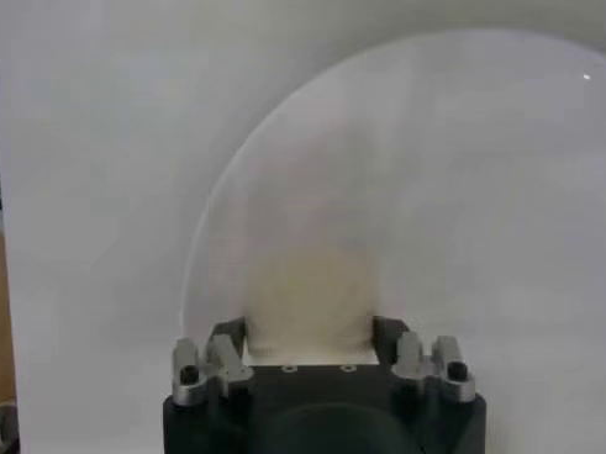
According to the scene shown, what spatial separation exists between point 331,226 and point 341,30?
0.111 meters

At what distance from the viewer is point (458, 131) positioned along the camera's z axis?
22.2 centimetres

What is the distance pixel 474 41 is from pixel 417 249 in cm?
11.2

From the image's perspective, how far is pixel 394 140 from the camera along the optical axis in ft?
0.726

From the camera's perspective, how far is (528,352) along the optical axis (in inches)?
9.14

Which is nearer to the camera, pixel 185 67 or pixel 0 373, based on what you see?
pixel 185 67

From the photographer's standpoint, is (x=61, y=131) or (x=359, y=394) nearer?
(x=359, y=394)

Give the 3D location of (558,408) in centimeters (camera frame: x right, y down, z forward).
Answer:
(14.6, 10.4, 23.2)

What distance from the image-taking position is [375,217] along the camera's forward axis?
0.228m

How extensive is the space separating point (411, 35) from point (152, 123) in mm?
156

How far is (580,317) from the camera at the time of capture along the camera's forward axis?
0.753 ft

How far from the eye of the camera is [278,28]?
0.763 ft

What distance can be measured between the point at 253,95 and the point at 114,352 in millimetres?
173

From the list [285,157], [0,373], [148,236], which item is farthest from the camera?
[0,373]

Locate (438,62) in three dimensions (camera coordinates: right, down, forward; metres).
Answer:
(0.070, -0.085, 0.212)

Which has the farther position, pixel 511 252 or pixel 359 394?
pixel 511 252

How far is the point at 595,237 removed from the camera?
8.92 inches

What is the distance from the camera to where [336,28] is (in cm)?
23.2

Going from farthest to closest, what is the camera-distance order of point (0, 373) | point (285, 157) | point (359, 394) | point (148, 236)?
point (0, 373)
point (148, 236)
point (285, 157)
point (359, 394)

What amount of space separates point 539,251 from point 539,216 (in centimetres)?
1.9

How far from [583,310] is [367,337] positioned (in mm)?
121

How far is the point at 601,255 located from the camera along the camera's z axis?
0.227 meters

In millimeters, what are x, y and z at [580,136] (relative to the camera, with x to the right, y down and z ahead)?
(148, -48, 221)
